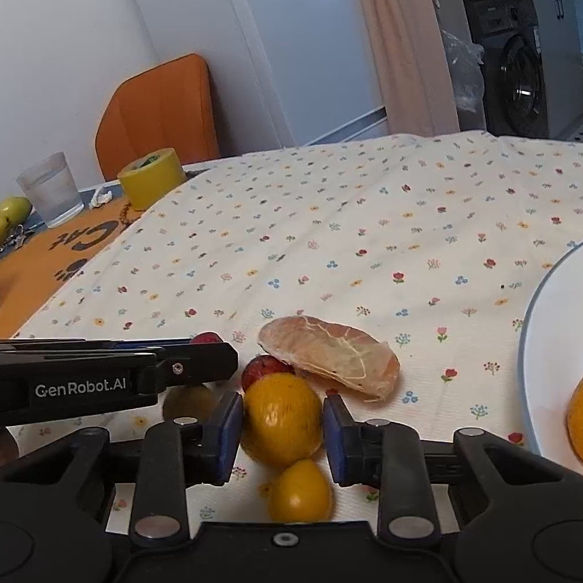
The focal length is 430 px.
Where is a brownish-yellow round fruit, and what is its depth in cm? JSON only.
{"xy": [280, 433], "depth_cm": 13.5}
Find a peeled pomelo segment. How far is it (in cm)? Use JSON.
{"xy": [345, 354], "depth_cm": 18.4}
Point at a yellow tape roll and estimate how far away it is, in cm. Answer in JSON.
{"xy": [152, 177], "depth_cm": 48.4}
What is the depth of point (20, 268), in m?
0.512
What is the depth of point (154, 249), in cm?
38.3
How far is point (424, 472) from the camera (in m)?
0.074
